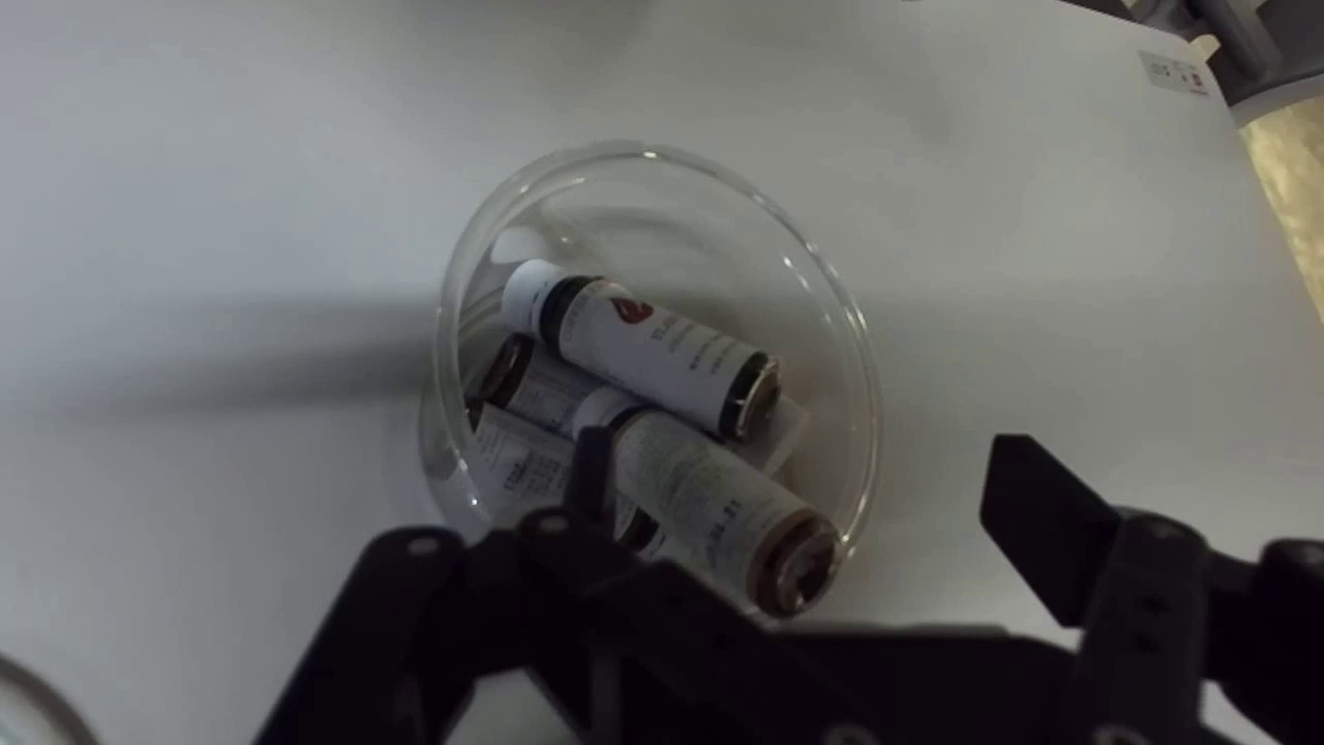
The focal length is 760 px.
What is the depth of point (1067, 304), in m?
0.403
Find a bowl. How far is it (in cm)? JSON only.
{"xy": [645, 215], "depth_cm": 28.0}
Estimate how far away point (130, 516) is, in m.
0.176
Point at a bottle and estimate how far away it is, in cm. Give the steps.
Position in the image: (668, 358)
Endpoints: (510, 279), (772, 409)
Span in pixels = √((772 − 510)² + (409 − 279)²) = 292 px
Physical span ≈ 7.9 cm
Depth = focal length × physical span ÷ span in pixels = 760 × 7.9 ÷ 292 = 20.6 cm
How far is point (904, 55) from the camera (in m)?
0.399
